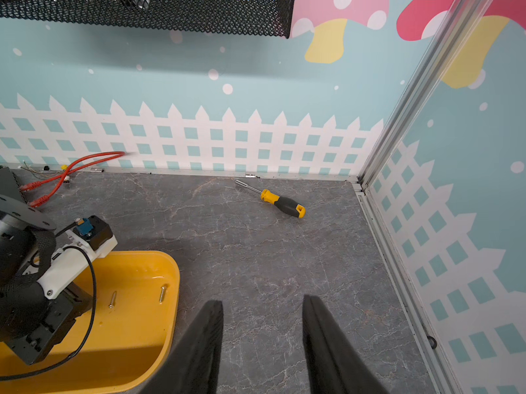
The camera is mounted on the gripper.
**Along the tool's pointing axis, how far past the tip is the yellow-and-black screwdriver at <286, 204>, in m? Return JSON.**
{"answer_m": 0.381}

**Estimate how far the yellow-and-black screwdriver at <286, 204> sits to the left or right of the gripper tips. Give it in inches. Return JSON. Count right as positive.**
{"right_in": 1.9}

